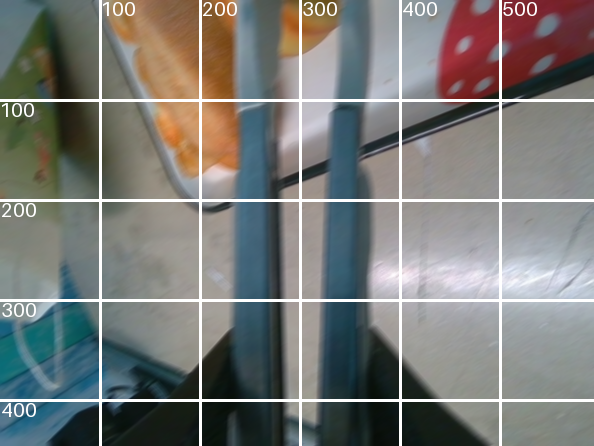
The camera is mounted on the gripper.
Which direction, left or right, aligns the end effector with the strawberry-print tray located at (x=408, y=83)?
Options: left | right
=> right
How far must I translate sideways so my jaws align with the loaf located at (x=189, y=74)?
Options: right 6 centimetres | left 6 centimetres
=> left 6 centimetres
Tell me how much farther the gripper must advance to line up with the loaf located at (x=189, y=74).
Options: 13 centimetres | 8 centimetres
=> 13 centimetres
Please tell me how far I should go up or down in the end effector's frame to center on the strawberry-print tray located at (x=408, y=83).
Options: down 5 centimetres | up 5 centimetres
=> up 5 centimetres
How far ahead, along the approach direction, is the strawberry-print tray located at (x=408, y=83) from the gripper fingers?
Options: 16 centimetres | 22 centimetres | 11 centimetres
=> 11 centimetres
